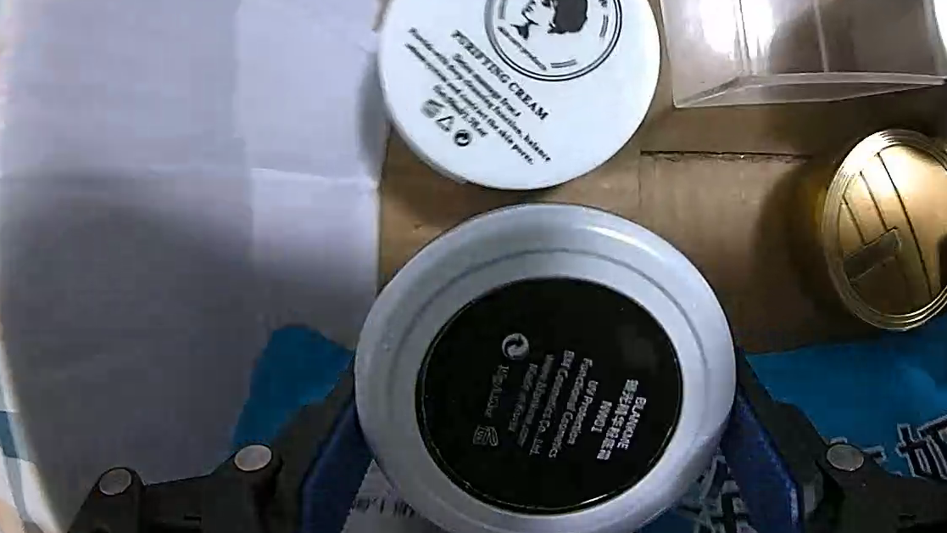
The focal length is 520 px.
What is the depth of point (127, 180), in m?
0.081
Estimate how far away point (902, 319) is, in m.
0.133
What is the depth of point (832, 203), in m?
0.132
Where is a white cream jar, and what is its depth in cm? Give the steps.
Location: (521, 52)
Opposite edges: (377, 54), (660, 54)
Apparent size = 660 - 377 = 283 px
Physical size: about 6.7 cm
Depth = focal length * physical size / apparent size = 520 * 6.7 / 283 = 12.3 cm
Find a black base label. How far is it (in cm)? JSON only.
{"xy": [547, 387], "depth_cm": 8.5}
